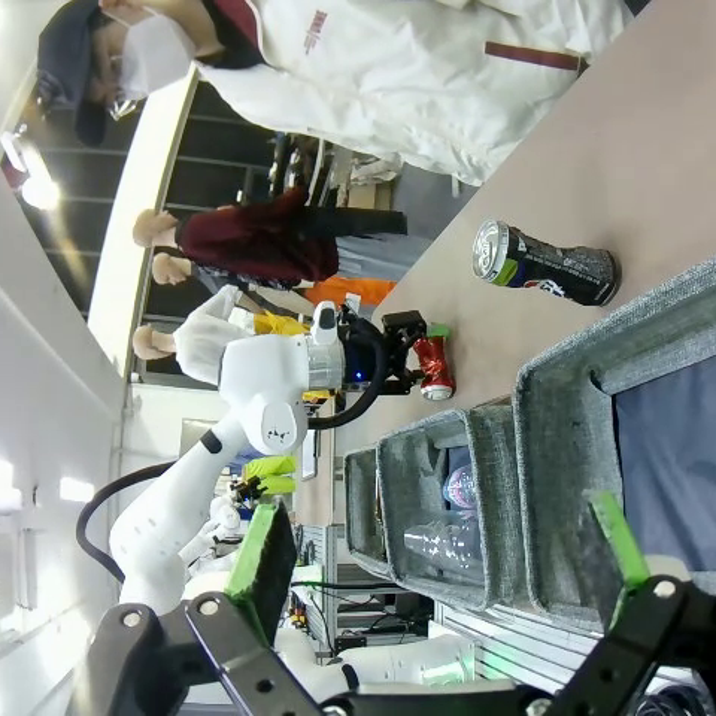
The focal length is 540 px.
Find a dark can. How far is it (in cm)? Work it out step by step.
Position in the image: (546, 261)
Edge pixels: (473, 246), (619, 286)
Apparent span = sqrt((619 - 473)^2 + (286 - 246)^2) = 151 px
Actual span ≈ 14.1 cm
Depth = focal length * actual span / apparent span = 540 * 14.1 / 151 = 50.4 cm
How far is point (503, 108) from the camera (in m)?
0.72
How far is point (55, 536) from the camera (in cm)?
313.3
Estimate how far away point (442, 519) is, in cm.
76.7
